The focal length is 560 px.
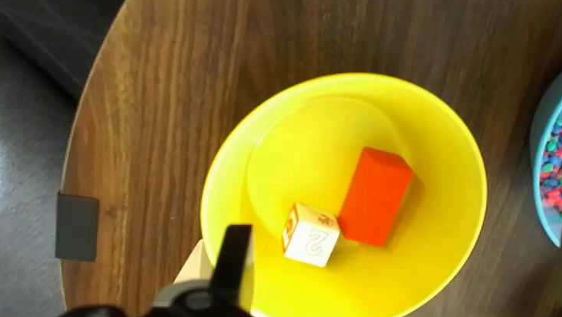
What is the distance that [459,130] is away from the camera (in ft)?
1.082

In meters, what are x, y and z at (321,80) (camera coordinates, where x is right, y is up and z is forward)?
(0.022, 0.043, 0.314)

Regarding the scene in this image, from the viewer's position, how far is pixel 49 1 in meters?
1.351

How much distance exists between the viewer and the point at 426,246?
39.0cm

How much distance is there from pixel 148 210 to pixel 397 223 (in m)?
0.182

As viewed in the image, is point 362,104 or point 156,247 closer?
point 362,104

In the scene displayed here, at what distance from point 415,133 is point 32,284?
1.027 metres

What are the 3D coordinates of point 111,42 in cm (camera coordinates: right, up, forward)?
(-10.6, 7.2, 36.1)

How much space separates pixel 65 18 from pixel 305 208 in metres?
1.156

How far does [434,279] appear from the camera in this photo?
0.374 metres

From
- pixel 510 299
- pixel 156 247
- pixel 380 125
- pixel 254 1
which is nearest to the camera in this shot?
pixel 254 1

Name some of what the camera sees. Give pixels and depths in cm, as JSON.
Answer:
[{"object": "marked cube", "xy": [312, 237], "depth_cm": 38.2}, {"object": "yellow bowl", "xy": [317, 144], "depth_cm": 39.2}, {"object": "orange block", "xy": [374, 198], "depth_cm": 37.6}]

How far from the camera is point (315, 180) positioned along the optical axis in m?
0.402

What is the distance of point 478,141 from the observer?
40.7cm

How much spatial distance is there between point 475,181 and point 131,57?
9.06 inches

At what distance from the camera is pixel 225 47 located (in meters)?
0.368

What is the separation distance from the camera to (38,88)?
121.9cm

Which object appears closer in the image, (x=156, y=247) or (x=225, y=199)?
(x=225, y=199)
